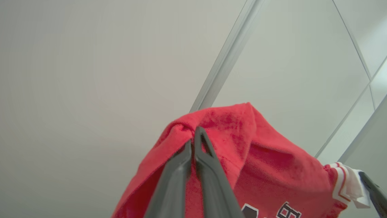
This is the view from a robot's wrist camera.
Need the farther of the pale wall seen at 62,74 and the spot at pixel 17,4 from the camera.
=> The pale wall seen at 62,74 is the more distant one.
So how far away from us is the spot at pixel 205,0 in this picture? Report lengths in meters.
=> Estimated at 0.402 meters.
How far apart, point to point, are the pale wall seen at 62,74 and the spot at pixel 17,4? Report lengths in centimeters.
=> roughly 12.5 centimeters
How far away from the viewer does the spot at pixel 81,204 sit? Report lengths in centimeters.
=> The camera is 45.2 centimeters from the spot at pixel 81,204.
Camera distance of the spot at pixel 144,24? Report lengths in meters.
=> About 0.361 meters.
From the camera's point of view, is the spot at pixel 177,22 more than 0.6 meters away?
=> no
